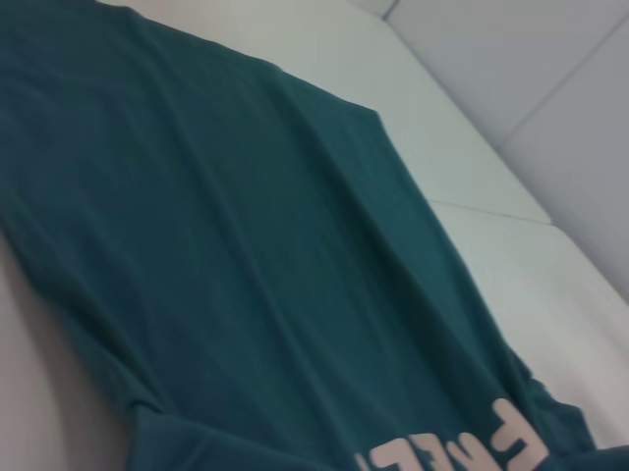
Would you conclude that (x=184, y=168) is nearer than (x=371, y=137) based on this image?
Yes

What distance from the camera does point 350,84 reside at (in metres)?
0.837

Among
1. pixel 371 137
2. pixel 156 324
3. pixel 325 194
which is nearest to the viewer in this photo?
pixel 156 324

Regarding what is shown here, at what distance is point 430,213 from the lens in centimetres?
67.7

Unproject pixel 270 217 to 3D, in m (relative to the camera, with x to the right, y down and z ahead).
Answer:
(-0.030, -0.018, 0.476)

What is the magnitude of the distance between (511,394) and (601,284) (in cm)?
47.5

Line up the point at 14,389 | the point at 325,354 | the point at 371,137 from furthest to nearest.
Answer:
the point at 371,137, the point at 325,354, the point at 14,389

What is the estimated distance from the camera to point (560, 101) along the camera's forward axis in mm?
1012

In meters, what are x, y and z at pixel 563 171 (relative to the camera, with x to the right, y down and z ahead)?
(0.424, -0.114, 1.004)

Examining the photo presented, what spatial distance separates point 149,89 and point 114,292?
0.778ft

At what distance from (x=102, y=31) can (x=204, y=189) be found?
7.50 inches

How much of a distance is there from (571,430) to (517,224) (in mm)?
401

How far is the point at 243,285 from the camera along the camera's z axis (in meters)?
0.397

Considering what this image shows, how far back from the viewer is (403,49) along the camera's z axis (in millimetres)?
1201

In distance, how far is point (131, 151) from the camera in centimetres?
42.8

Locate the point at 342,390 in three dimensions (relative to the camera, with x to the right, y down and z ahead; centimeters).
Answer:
(2.2, 9.6, 38.1)

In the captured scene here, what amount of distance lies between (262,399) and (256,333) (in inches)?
1.87

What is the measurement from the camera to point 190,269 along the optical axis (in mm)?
377

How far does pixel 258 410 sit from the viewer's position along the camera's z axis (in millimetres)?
329

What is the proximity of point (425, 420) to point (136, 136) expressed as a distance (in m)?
0.290

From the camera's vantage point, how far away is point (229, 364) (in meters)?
0.340

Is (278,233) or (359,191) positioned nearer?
(278,233)
